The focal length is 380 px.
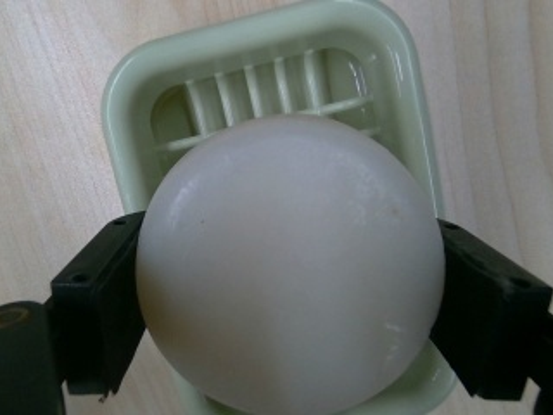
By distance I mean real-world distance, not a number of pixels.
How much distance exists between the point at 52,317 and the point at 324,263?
49mm

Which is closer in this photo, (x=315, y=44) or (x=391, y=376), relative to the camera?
(x=391, y=376)

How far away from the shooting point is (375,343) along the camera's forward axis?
0.07 meters

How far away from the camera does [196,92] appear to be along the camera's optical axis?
112 millimetres

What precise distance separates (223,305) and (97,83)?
97 mm

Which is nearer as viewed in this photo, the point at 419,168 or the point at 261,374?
the point at 261,374

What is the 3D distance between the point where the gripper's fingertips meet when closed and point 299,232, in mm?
44

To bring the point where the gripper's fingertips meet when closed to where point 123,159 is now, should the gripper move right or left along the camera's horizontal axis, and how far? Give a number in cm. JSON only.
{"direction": "left", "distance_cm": 3.9}

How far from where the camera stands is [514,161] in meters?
0.14

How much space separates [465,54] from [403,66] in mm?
48

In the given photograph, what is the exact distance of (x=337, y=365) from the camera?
7.2cm

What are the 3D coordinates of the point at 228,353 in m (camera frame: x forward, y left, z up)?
(0.072, 0.009, -0.028)

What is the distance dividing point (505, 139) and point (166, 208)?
121 millimetres

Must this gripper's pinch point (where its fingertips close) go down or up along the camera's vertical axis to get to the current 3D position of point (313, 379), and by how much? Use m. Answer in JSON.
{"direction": "down", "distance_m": 0.026}

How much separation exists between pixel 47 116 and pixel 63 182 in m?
0.02

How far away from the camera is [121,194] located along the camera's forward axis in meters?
0.10

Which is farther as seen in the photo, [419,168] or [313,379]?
[419,168]

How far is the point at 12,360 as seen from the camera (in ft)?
0.17

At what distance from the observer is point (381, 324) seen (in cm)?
7.2

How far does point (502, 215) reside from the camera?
140 mm

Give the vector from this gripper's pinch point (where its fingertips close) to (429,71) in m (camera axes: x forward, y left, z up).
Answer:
(0.018, -0.053, 0.052)

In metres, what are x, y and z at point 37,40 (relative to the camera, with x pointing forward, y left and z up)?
(0.121, 0.082, 0.057)

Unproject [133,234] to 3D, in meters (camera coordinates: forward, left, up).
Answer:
(0.081, 0.032, -0.006)

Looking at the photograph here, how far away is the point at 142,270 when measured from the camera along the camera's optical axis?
72 millimetres

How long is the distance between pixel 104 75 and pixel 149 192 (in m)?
0.05
